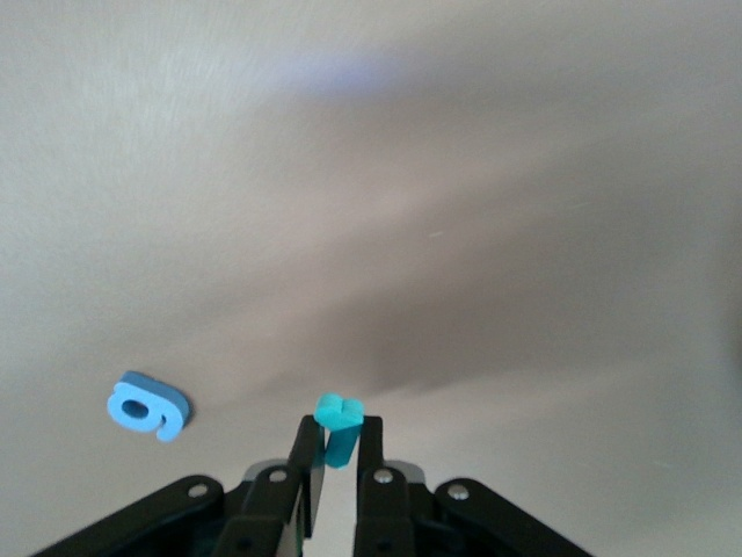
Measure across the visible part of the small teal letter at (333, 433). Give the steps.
Real size: about 2.4 cm
Edges: (325, 463), (344, 398)
Size in the image = sqrt((344 - 325)^2 + (463 - 398)^2) = 68 px
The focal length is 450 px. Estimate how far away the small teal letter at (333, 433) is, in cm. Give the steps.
Depth = focal length * real size / size in the image = 450 * 2.4 / 68 = 15.9 cm
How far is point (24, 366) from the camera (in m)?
0.192
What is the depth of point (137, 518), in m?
0.100
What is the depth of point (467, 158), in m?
0.161
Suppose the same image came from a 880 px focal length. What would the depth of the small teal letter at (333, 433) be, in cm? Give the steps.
Depth = focal length * real size / size in the image = 880 * 2.4 / 68 = 31.1 cm
